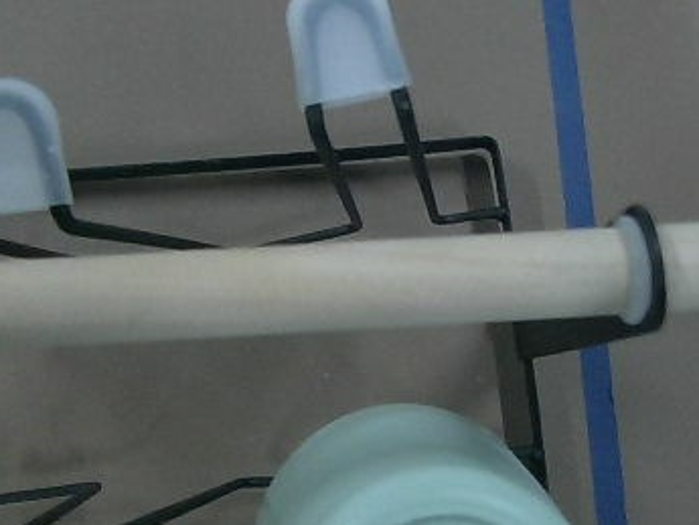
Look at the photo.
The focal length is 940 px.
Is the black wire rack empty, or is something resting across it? A pale wooden rod is resting across it.
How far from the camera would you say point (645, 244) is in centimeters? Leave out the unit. 14.2
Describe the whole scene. A black wire rack with pale blue tips on its prongs sits on a grey-brown surface, with a light wooden rod running across it. A rounded, pale teal object is partly visible at the bottom, and a strip of blue tape runs down the right side.
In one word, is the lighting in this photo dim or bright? Dim
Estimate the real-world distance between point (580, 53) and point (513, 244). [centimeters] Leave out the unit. 21.1
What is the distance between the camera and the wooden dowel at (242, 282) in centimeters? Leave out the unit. 14.4
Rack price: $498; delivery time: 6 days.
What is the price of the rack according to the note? The rack's price is $498.
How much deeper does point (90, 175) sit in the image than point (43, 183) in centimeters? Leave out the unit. 16.1
